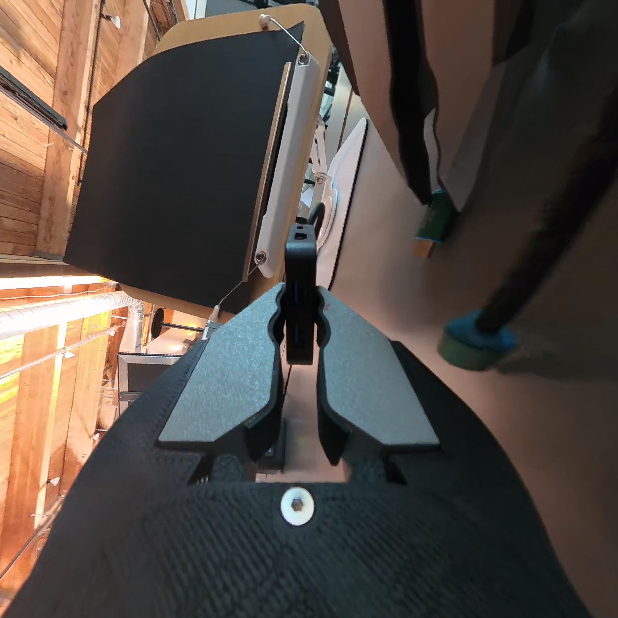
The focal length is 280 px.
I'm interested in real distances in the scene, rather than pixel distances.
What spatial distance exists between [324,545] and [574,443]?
8.4 centimetres

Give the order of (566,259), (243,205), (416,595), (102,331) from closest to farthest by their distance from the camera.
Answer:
(416,595), (566,259), (243,205), (102,331)

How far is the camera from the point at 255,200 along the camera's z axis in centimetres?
28.2

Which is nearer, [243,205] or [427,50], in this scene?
[427,50]

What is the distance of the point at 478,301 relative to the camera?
0.126m

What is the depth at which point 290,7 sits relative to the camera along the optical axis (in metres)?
0.286

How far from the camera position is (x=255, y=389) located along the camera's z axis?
7.6 cm

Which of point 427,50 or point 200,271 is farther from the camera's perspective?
point 200,271

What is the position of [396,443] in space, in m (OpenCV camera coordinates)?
(0.020, 0.031, 0.064)

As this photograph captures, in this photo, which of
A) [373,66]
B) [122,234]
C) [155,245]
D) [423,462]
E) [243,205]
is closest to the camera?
[423,462]

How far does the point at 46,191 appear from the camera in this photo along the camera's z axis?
330.7cm

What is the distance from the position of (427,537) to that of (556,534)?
69mm

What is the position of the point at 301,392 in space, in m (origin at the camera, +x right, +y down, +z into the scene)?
(-0.011, 0.116, 0.381)

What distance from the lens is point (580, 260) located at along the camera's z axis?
92mm

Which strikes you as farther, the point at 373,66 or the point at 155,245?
the point at 155,245

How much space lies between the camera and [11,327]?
86.35 inches

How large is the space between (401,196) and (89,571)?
9.51 inches

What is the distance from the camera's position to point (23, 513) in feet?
11.870

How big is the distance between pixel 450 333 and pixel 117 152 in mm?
494

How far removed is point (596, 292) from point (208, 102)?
1.223 ft

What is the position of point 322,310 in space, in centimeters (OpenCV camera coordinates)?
(0.5, 0.1, 11.0)

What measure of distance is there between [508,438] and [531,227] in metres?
0.080

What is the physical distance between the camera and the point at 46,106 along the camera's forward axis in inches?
102.48
